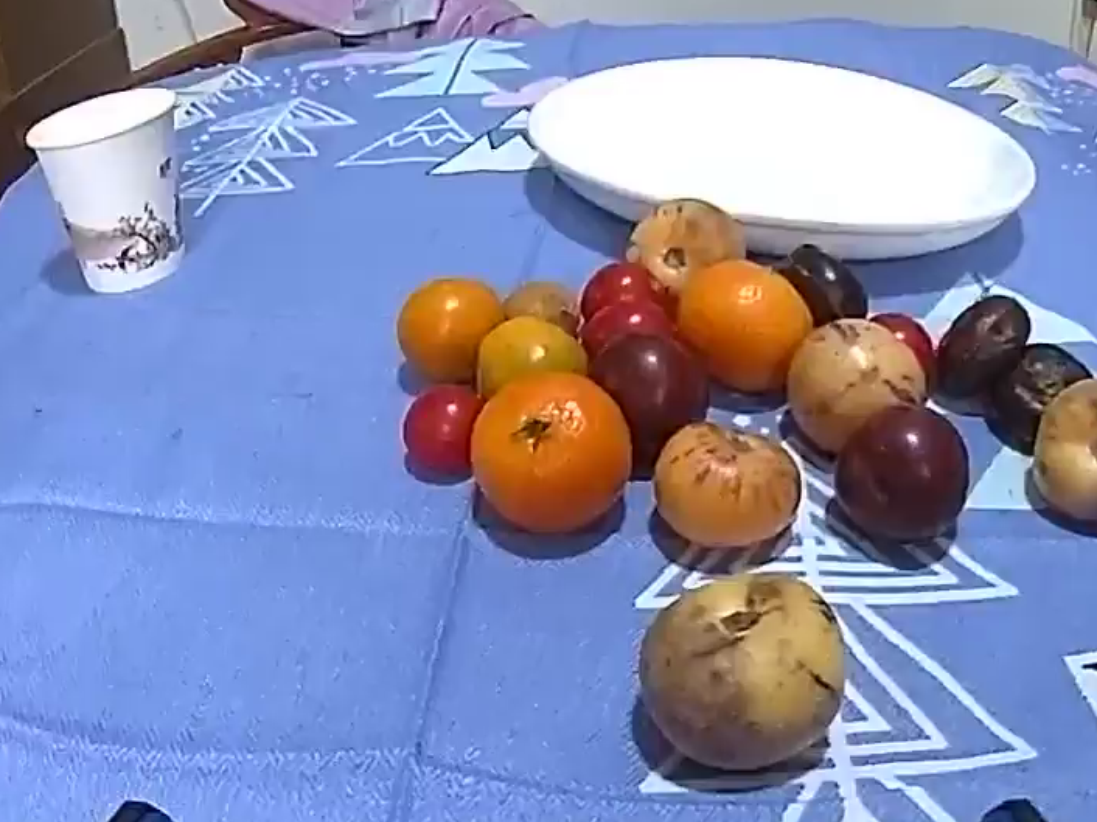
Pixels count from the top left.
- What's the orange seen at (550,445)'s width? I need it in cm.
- around 4.4 centimetres
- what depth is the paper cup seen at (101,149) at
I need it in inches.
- around 14.1 inches
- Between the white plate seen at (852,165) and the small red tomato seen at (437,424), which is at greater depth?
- the white plate
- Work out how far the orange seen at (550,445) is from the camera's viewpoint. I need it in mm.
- around 257 millimetres
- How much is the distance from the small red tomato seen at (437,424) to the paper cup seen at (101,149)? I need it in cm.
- around 22.5 centimetres
